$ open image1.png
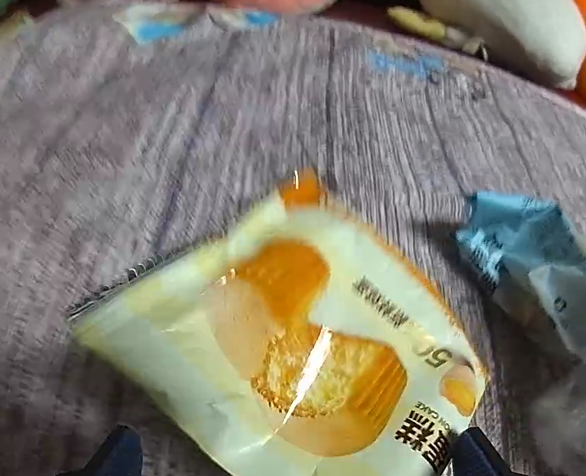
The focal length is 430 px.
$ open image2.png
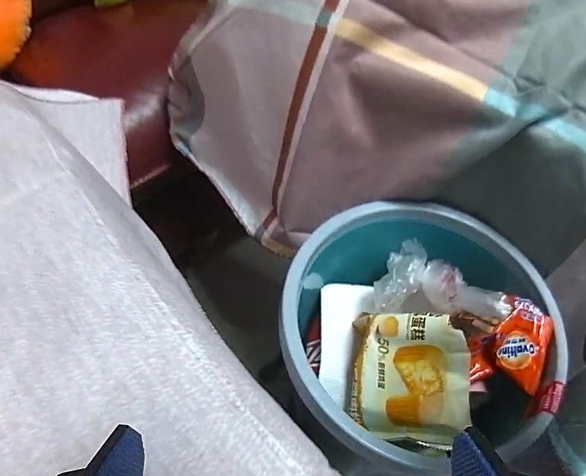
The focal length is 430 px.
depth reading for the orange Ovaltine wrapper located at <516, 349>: 29.5 cm
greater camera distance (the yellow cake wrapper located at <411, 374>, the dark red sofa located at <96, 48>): the dark red sofa
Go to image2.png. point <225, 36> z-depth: 33.9 cm
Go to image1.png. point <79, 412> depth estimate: 13.4 cm
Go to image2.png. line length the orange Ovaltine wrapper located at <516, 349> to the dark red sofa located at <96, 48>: 66.4 cm
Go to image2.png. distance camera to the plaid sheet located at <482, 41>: 29.2 cm
